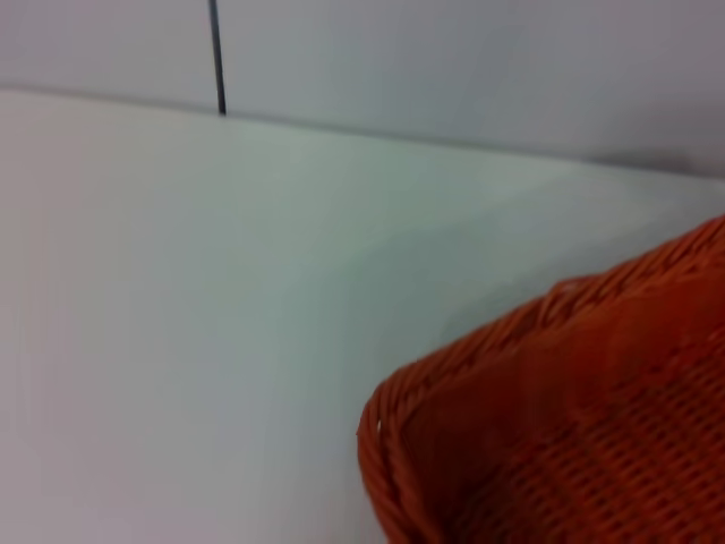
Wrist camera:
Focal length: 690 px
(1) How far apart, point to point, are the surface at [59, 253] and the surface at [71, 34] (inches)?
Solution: 4.8
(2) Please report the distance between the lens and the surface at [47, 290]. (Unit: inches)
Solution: 13.5
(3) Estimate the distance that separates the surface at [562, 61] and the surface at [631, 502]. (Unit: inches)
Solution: 9.2
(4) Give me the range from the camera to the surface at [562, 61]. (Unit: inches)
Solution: 15.2
